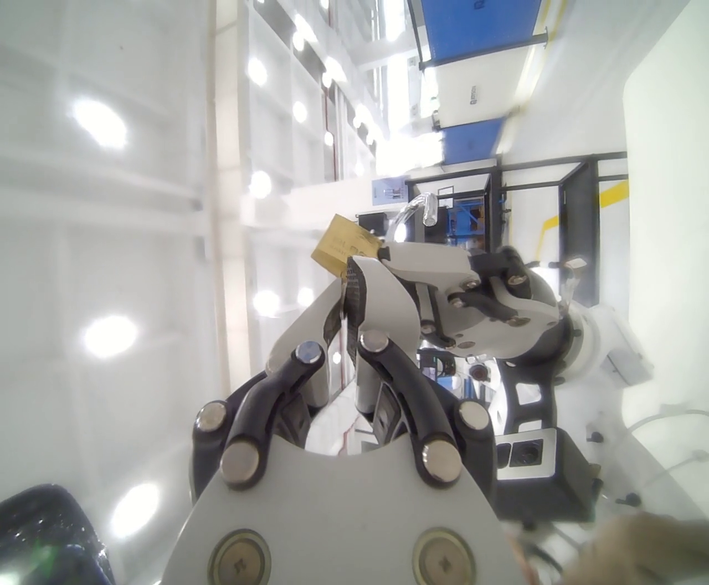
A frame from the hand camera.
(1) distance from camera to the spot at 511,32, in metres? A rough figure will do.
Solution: Estimated at 2.1 meters.
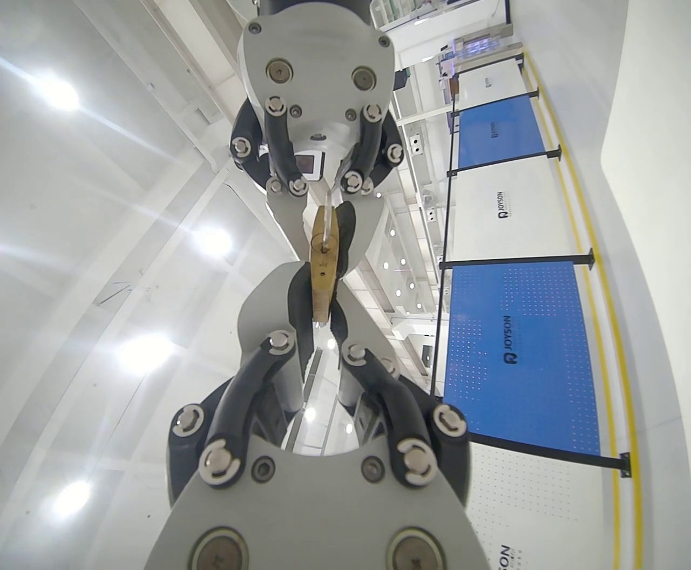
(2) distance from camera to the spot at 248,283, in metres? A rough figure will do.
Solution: Estimated at 8.9 meters.
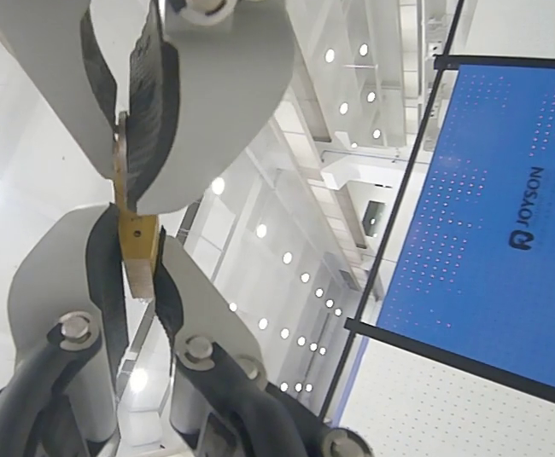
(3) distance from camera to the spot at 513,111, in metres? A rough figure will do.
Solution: Estimated at 1.9 meters.
